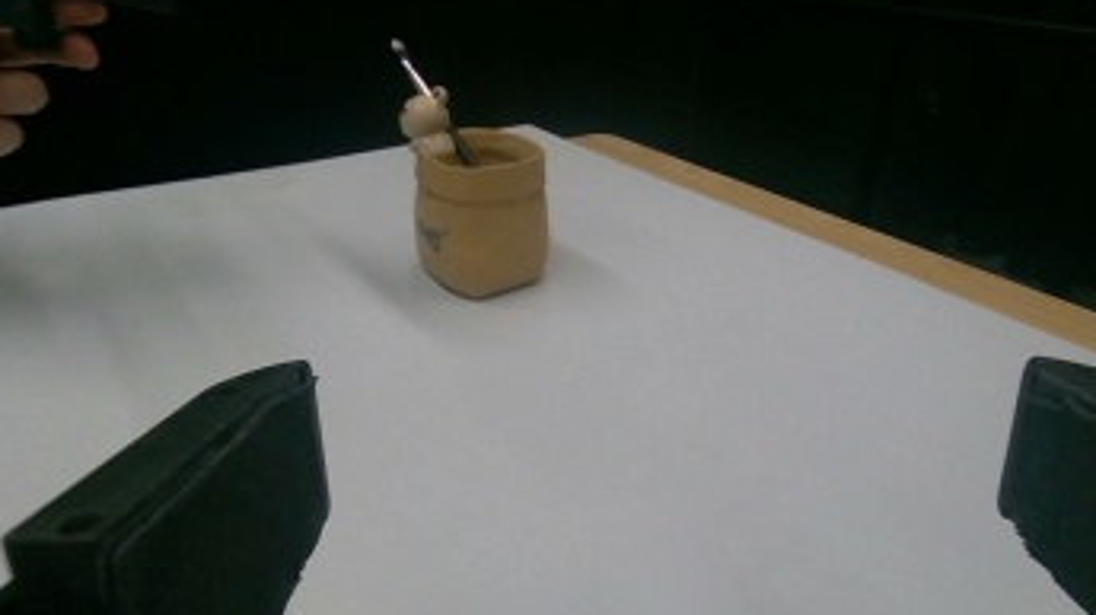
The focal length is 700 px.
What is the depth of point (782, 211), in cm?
58.6
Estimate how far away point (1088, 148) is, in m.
1.769
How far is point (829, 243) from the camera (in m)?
0.530
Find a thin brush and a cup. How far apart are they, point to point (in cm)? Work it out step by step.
Thin brush: at (457, 138), depth ≈ 40.1 cm
Cup: at (479, 202), depth ≈ 36.9 cm
Difference in the image plane ≈ 4.7 cm
Depth difference = 40.1 - 36.9 = 3.2 cm
Straight-line distance = sqrt(difference in the image plane^2 + depth difference^2) = sqrt(4.7^2 + 3.2^2) = 5.7 cm
